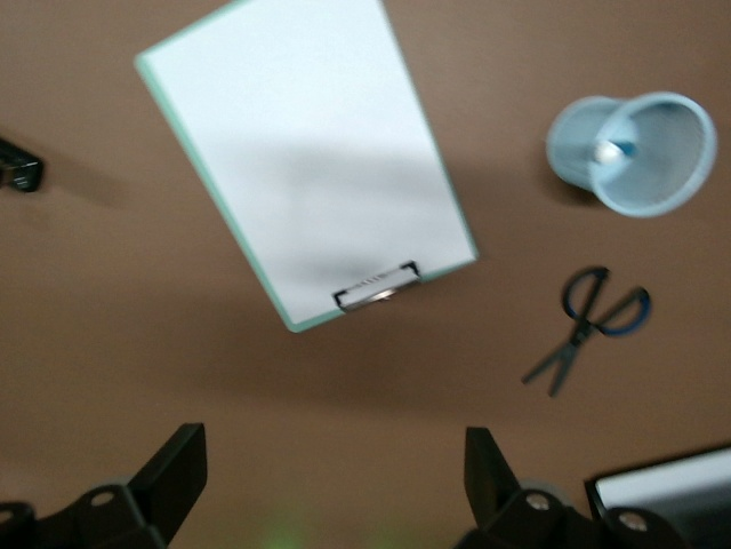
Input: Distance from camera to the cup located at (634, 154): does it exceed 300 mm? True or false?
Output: True.
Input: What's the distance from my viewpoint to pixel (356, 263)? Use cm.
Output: Maybe 46.7 cm.
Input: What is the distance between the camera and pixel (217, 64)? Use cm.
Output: That's 40.2 cm.
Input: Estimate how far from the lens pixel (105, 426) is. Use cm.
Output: Close to 55.5 cm.
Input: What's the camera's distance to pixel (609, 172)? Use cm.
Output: That's 42.2 cm.
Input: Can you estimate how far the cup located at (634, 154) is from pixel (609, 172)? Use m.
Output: approx 0.025 m
